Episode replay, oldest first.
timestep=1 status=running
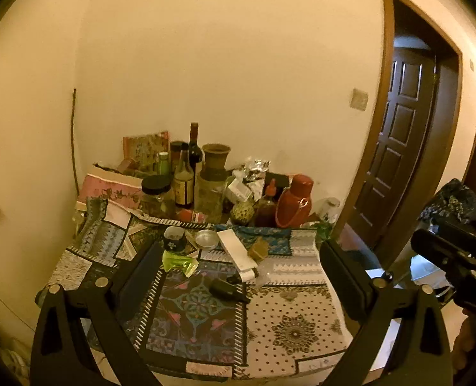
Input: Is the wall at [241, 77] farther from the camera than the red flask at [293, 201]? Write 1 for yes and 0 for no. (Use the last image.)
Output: 1
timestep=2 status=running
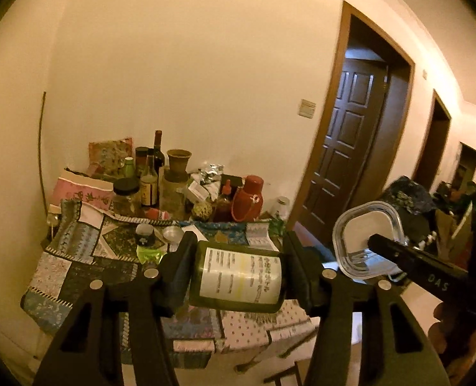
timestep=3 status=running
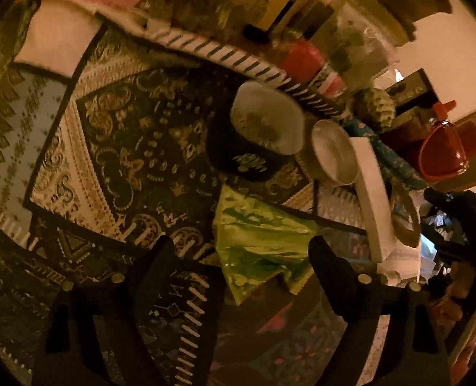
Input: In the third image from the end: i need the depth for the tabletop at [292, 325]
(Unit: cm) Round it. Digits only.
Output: 33
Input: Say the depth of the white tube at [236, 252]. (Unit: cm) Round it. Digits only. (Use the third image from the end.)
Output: 48
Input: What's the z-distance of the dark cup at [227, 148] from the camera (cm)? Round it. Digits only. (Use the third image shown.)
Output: 12
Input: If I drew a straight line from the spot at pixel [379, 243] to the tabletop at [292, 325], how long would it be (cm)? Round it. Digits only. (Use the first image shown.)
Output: 153
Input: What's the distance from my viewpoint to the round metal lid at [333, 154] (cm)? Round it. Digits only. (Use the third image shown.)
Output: 19
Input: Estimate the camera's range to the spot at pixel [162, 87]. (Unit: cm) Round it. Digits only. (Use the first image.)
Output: 63
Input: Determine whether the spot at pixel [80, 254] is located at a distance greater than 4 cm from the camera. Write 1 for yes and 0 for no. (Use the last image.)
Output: 1
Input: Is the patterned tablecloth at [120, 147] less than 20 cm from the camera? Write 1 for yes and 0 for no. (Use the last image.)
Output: 1
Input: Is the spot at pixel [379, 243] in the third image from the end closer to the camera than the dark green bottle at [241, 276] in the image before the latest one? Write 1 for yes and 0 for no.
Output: 0
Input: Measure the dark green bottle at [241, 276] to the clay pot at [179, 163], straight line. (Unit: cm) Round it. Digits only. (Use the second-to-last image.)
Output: 53
